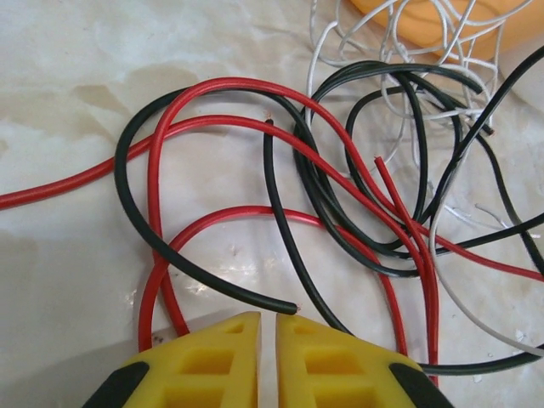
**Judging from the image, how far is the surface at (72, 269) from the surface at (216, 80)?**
roughly 70mm

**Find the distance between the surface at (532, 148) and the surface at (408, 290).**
roughly 193mm

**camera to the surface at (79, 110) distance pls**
roughly 93mm

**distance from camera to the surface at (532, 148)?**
roughly 249mm

